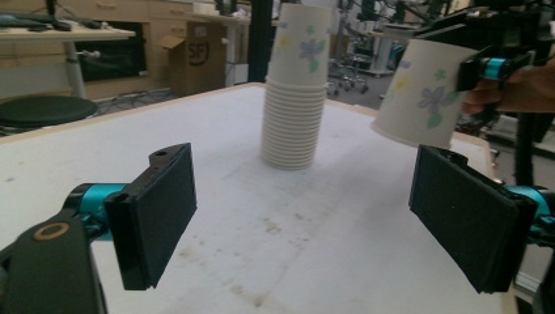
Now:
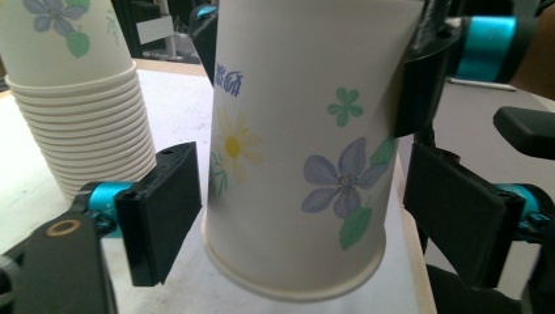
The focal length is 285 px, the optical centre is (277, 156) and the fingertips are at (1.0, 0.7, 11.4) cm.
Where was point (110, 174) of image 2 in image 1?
[294, 146]
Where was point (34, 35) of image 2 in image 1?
[297, 59]
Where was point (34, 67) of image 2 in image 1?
[288, 74]
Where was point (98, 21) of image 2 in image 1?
[324, 56]
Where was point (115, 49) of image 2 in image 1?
[325, 71]
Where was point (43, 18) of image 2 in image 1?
[305, 53]
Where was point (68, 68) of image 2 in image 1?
[304, 77]
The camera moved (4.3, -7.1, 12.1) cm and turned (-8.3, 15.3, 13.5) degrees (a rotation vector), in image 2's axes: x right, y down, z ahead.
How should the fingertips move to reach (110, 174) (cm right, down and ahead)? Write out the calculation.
In image 1: (294, 146)
Lens distortion: small
Corrected for the turn = (294, 146) rotated by (8.3, -15.3, -13.5) degrees = (209, 109)
Disparity in x = 209 − 110 = 99 px
Pixels from centre = 209 − 277 = -68 px
Depth = (focal length × move right − pixels from centre × move ahead) ÷ disparity = (285 × 4.3 − (-68) × 12.1) ÷ 99 = (1225.5 − (-822.8)) ÷ 99 = 2048.3 ÷ 99 = 20.7 cm
Right of the camera = (x − centre x) × depth ÷ focal length = (110 − 277) × 20.7 ÷ 285 = -12.1 cm
Down from the camera = (y − centre y) × depth ÷ focal length = (174 − 156) × 20.7 ÷ 285 = 1.3 cm
From the fingertips = (right, down, depth) − fingertips = (-12.1, 1.3, 20.7) − (1.0, 0.7, 11.4) = (-13.1, 0.6, 9.3) cm
Is that point where the fingertips would close? no
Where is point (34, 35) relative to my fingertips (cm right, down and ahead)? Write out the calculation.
In image 1: (297, 59)
Lens distortion: small
Corrected for the turn = (297, 59) rotated by (8.3, -15.3, -13.5) degrees = (189, 14)
Disparity in x = 189 − 34 = 155 px
Pixels from centre = 189 − 277 = -88 px
Depth = (focal length × move right − pixels from centre × move ahead) ÷ disparity = (285 × 4.3 − (-88) × 12.1) ÷ 155 = (1225.5 − (-1064.8)) ÷ 155 = 2290.3 ÷ 155 = 14.8 cm
Right of the camera = (x − centre x) × depth ÷ focal length = (34 − 277) × 14.8 ÷ 285 = -12.6 cm
Down from the camera = (y − centre y) × depth ÷ focal length = (35 − 156) × 14.8 ÷ 285 = -6.3 cm
From the fingertips = (right, down, depth) − fingertips = (-12.6, -6.3, 14.8) − (1.0, 0.7, 11.4) = (-13.6, -7.0, 3.4) cm
Is that point where the fingertips would close? no
